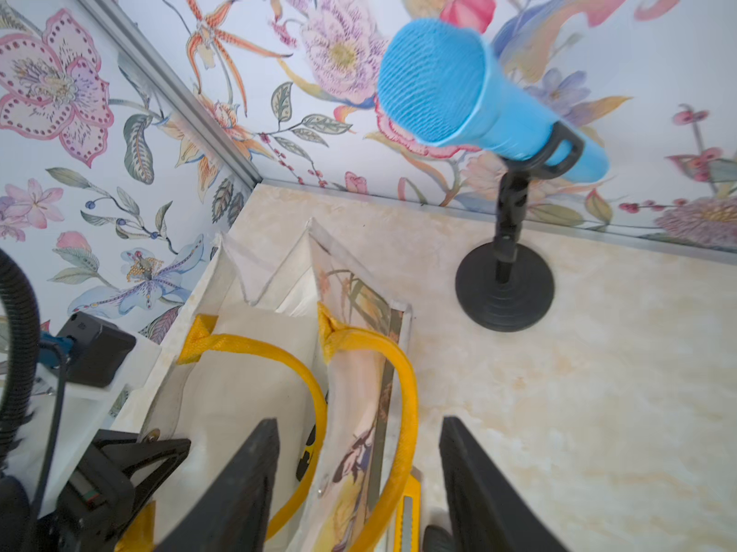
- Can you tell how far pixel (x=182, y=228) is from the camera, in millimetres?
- 575 mm
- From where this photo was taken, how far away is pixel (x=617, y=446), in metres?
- 0.307 m
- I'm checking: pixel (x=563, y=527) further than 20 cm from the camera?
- Yes
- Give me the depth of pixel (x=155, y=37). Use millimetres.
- 425 mm
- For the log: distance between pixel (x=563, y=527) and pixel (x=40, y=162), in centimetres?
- 71.5 cm
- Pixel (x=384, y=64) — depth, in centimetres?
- 14.2 cm
